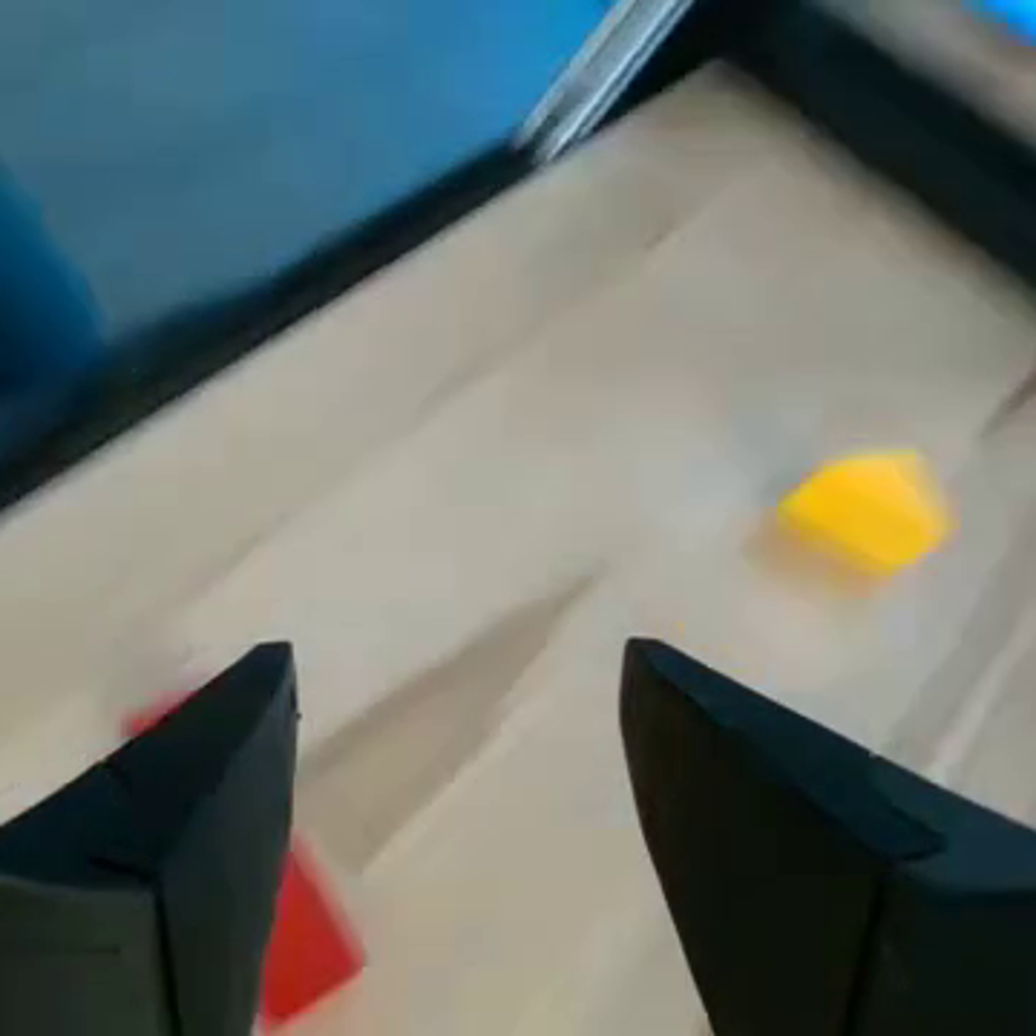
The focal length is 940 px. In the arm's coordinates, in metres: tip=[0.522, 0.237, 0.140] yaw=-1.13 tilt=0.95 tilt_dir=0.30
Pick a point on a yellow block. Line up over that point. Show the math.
Yellow block: at (864, 507)
Spot straight below the gripper: (323, 900)
Gap right in the image: about 0.157 m
Gap up in the image: about 0.113 m
Image right, in the arm's axes = (cos(yaw), sin(yaw)) = (cos(-1.13), sin(-1.13)) = (0.427, -0.904)
Image up, in the arm's axes = (-sin(yaw), cos(yaw)) = (0.904, 0.427)
Move = gap right * image right + gap up * image up = 0.157 * (0.427, -0.904) + 0.113 * (0.904, 0.427) = (0.169, -0.094) m
Goal = tip + move = (0.522, 0.237) + (0.169, -0.094) = (0.691, 0.143) m
Distance to move = sqrt(0.169^2 + (-0.094)^2) = 0.193 m
Already lined up (within 0.02 m)? 0.193 >= 0.02, so no
